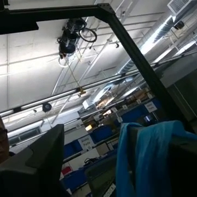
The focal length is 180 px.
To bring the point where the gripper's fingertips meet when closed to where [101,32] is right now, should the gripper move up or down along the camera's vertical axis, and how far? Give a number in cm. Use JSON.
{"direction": "up", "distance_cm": 132.9}

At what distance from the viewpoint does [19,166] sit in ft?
0.19

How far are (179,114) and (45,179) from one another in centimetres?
63.1

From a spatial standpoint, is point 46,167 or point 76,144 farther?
point 76,144

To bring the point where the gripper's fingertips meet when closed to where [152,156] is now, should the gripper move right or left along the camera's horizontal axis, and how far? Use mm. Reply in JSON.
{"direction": "right", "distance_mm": 25}

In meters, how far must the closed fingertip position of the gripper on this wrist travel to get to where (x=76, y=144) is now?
3.31

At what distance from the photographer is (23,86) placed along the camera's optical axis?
371.0 cm

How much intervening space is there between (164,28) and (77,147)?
3274mm

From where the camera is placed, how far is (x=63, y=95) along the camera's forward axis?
3.33 meters

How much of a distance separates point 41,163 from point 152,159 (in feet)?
0.14

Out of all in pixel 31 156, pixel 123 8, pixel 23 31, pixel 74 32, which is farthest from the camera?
pixel 123 8

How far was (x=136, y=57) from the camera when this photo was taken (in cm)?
69.2

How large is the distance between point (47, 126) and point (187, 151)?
16.561ft

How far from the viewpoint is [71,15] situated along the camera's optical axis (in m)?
0.64

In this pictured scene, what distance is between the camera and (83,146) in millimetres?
3323

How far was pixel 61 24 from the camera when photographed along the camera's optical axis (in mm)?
2819

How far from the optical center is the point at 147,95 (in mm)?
4606

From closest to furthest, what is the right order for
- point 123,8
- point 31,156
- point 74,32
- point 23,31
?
point 31,156 → point 23,31 → point 74,32 → point 123,8

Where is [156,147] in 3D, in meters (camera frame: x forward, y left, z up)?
(0.073, -0.023, -0.020)

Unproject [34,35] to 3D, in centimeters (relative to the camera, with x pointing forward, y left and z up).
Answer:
(271.0, 102.8, 100.1)

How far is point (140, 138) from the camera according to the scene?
8.2 cm

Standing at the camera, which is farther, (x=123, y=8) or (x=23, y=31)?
(x=123, y=8)

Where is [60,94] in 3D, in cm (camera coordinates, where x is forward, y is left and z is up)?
(330.9, 73.2, 8.8)

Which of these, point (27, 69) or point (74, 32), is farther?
point (27, 69)

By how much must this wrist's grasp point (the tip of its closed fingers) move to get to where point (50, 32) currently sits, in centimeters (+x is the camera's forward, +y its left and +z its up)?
(271.9, 78.7, 110.4)

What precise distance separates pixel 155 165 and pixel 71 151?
3310 mm

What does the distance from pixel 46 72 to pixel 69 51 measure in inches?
34.75
